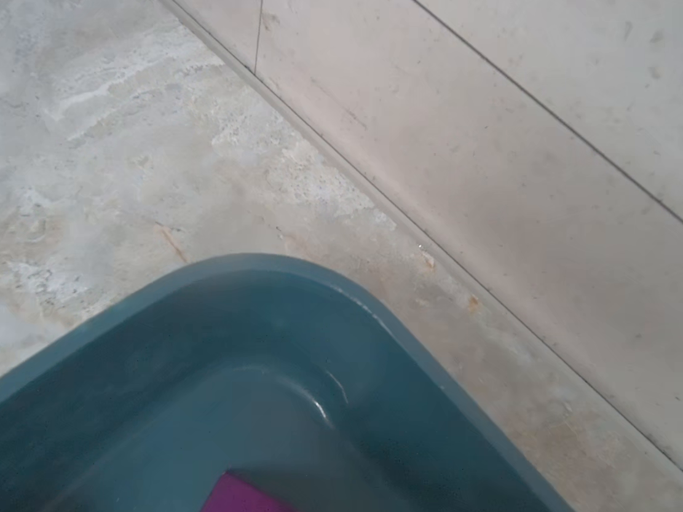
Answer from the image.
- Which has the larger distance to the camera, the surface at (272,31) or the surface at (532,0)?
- The farther one is the surface at (272,31).
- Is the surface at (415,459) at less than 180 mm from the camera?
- yes
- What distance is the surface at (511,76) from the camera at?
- 183 mm.
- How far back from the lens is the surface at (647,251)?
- That's 181 mm.
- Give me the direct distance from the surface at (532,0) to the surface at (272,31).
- Around 142 mm, point to point.
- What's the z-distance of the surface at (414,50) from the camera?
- Its depth is about 204 mm.
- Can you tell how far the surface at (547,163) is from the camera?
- Somewhere near 190 mm.
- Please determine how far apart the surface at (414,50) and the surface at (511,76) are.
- It comes to 46 mm.
